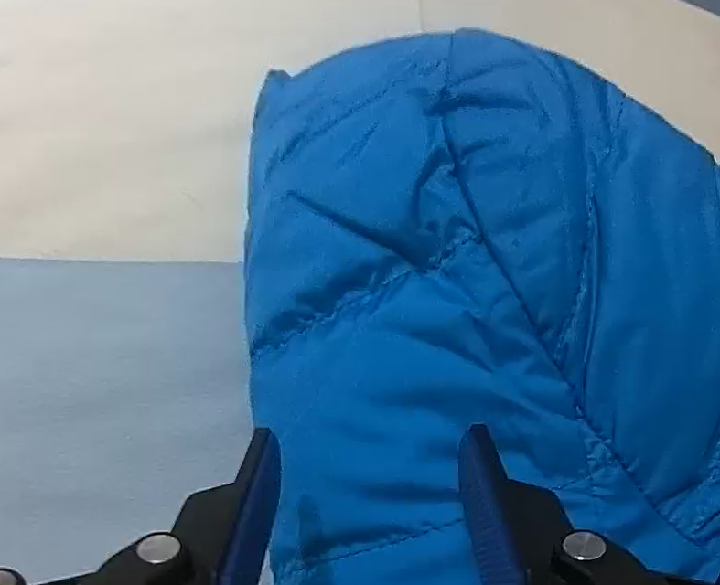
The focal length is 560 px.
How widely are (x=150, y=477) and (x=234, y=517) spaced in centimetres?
14.1

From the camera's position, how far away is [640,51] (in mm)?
394

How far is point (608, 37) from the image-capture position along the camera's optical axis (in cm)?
39.2

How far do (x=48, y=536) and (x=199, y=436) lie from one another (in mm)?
79

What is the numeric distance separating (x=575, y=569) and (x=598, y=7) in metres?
0.48

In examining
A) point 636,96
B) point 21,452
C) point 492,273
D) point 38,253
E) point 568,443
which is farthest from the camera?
point 636,96

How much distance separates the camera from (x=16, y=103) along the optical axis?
0.880ft

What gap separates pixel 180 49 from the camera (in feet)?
0.99

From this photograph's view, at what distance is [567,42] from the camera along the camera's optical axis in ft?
1.23

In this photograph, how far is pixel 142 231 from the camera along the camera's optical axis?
248 mm

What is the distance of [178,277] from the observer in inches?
9.53

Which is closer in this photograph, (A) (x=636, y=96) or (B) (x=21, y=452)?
(B) (x=21, y=452)

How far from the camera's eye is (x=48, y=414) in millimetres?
206

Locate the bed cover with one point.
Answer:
(5, 187)

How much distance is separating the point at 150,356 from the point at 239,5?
236 mm

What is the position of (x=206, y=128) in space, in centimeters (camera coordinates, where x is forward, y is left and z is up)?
(28.0, 8.1, 8.6)

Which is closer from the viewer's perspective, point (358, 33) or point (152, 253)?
point (152, 253)

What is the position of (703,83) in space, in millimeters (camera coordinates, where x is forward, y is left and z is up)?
(400, -299, 184)

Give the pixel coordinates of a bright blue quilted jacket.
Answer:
(508,361)
